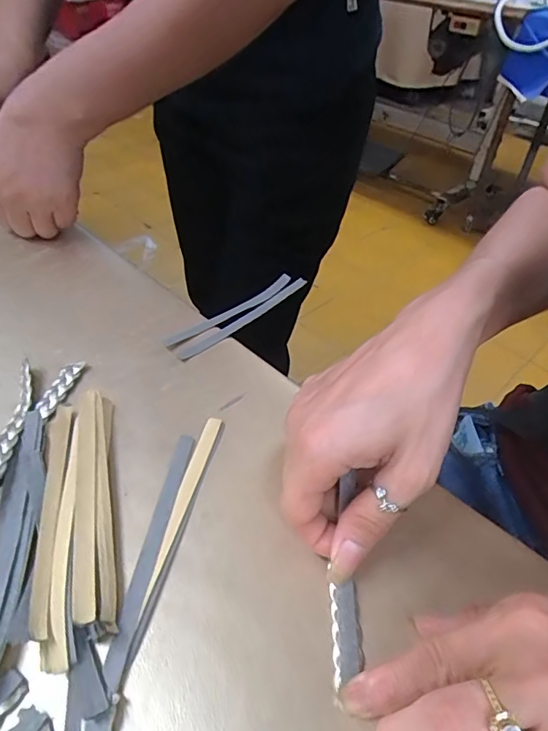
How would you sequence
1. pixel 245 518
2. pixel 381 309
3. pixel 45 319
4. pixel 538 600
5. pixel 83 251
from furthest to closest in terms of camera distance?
pixel 381 309 > pixel 83 251 > pixel 45 319 > pixel 245 518 > pixel 538 600

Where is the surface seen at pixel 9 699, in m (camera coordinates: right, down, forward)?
(-0.104, 0.131, 0.193)

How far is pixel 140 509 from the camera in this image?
25.7 centimetres

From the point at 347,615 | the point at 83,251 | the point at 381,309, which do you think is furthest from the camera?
the point at 381,309

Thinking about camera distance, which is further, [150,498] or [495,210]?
[495,210]

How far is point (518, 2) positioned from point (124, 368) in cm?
181.7

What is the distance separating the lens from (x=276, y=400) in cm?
31.8

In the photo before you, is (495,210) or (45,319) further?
(495,210)

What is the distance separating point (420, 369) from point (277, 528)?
11.1 cm

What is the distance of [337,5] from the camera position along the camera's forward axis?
48.9 centimetres

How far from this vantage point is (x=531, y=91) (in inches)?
57.83

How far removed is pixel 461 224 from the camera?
2.014 meters

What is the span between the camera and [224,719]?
19.5 centimetres

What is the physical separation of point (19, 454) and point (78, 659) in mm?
116

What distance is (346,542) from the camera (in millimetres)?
227

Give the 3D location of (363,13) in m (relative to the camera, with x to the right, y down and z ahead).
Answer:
(0.095, -0.371, 0.518)

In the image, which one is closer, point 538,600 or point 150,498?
point 538,600

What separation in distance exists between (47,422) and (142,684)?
156 millimetres

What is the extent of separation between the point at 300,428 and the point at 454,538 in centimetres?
10.9

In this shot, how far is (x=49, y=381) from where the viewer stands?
0.314 metres

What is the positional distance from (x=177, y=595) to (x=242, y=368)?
6.05 inches

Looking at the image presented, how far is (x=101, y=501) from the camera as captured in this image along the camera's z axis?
251mm

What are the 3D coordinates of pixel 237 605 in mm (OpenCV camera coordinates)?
(-17, 111, 227)
